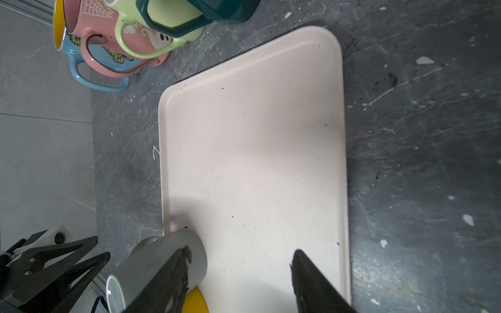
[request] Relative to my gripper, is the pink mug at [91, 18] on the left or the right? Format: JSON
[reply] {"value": "left"}
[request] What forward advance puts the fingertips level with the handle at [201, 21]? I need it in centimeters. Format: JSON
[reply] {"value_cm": 18.1}
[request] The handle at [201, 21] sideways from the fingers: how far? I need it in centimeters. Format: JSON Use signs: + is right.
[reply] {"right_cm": -4.0}
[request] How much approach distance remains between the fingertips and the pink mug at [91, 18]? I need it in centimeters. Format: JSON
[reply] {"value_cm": 19.4}
